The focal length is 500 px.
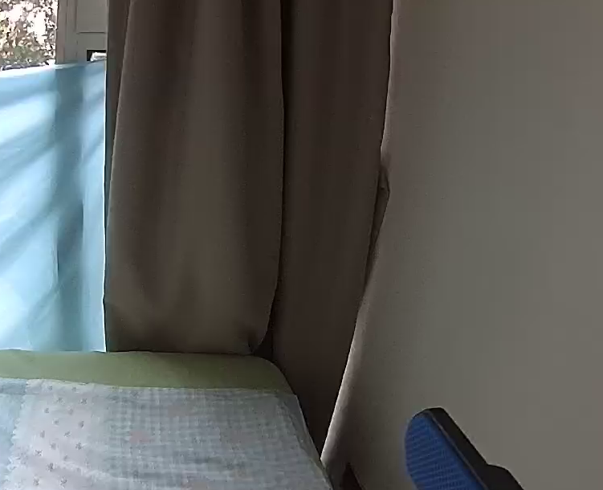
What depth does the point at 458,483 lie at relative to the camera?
9.0 cm

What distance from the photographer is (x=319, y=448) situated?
1210 mm

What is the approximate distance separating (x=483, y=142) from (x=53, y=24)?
963 mm

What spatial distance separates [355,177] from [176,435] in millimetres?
605

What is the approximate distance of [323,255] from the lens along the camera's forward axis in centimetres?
104.2

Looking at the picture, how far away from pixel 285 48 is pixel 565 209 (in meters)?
0.610

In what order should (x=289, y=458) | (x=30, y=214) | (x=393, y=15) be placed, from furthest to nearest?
(x=30, y=214) > (x=393, y=15) > (x=289, y=458)

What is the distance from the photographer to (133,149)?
2.913 ft

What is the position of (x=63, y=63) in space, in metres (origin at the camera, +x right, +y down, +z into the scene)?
(-0.531, -0.434, 0.994)

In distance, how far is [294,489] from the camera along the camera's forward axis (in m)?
0.747

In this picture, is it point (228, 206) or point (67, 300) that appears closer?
point (228, 206)

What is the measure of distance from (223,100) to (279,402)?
59.2 centimetres

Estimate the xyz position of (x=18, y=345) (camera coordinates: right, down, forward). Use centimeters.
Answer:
(-76.9, 27.4, 116.8)

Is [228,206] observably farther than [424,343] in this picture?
Yes

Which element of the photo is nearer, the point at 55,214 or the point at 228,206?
the point at 228,206

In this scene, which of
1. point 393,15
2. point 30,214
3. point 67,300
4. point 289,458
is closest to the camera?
point 289,458

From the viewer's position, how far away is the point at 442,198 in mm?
817

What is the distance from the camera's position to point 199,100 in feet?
2.827

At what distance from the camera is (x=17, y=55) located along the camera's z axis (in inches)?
38.02

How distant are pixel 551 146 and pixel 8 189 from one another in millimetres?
1121

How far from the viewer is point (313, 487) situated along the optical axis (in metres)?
0.754

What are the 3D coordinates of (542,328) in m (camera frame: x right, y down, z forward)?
(0.322, 0.102, 0.587)

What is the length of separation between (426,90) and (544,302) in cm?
44.4
